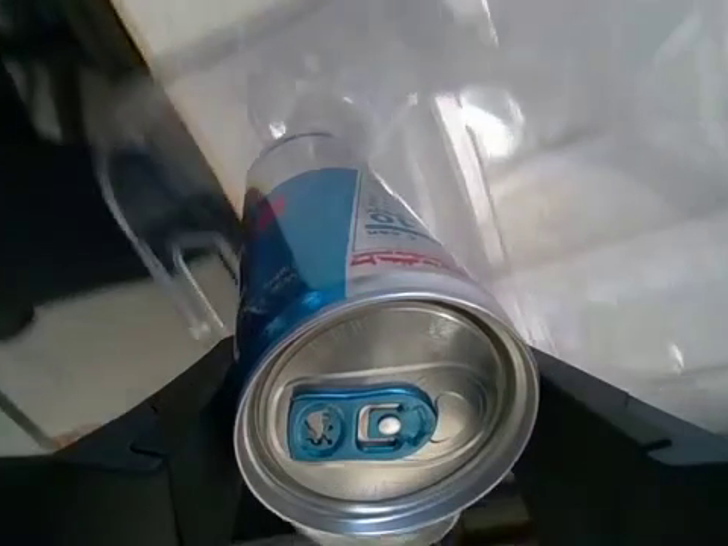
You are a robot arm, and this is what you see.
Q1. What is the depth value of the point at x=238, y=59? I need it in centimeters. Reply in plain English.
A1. 21 centimetres, roughly.

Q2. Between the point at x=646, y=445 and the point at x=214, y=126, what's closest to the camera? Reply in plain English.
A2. The point at x=646, y=445 is closer.

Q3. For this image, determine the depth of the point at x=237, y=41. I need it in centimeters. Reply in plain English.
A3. The depth is 21 centimetres.

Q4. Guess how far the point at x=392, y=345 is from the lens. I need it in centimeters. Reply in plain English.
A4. The depth is 8 centimetres.

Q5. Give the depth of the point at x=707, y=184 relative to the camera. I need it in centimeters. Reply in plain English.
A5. Maybe 24 centimetres.

